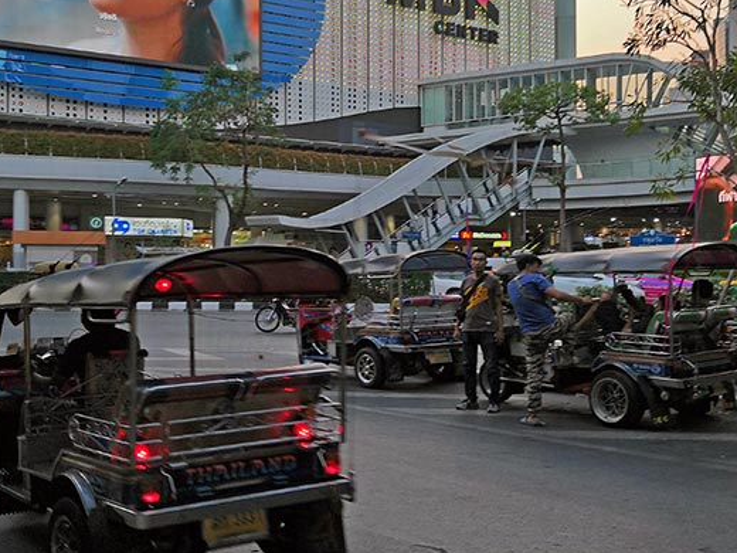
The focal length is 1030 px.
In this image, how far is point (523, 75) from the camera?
208 feet

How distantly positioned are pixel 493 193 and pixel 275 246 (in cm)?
4500

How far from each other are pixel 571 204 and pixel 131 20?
88.0 ft

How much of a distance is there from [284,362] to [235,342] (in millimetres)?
11973

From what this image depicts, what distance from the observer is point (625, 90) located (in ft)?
194

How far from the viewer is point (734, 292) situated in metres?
17.0

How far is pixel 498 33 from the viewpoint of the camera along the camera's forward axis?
77.6 m

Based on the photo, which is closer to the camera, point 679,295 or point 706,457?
point 706,457

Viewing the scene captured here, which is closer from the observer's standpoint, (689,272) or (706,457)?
(706,457)

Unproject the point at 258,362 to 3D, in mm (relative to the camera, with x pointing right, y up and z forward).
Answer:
(-809, -625, 7552)

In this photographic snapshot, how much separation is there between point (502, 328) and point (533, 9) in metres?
71.6

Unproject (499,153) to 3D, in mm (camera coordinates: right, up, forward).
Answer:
(7416, 6989, 58518)

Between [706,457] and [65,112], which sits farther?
[65,112]

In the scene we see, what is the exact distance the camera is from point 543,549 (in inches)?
249

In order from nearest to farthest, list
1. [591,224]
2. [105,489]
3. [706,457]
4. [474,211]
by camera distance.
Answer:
[105,489] < [706,457] < [474,211] < [591,224]

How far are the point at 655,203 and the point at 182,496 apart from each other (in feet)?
164

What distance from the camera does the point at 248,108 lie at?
39.1 m

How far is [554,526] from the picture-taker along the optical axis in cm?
689

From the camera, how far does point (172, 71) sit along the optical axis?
60063 mm

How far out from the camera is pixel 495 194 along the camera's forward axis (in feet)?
164

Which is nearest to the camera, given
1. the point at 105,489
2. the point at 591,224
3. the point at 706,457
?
the point at 105,489

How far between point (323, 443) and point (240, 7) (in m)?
59.5

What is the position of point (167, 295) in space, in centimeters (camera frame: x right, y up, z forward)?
(-106, -10, 539)
